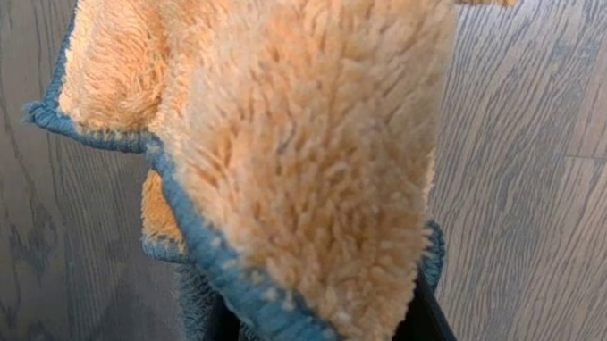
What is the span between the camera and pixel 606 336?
1.637 ft

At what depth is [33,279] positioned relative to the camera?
46.0 cm

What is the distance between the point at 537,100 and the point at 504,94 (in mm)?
24

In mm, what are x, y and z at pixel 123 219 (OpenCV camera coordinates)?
(-143, 39, 444)

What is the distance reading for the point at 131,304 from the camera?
47.3cm

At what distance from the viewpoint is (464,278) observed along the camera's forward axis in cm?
46.7

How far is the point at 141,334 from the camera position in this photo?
1.589 ft

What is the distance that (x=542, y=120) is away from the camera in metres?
0.418

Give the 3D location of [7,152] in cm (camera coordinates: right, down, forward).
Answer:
(-22.4, -1.4, 41.9)

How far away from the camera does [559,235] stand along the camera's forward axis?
456mm

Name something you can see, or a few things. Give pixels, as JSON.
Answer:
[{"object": "orange cloth", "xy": [298, 66]}]

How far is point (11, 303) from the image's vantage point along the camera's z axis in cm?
46.9

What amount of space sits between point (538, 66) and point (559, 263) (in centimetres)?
16.5

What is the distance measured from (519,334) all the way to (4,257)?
439 millimetres

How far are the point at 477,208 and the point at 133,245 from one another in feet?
0.890
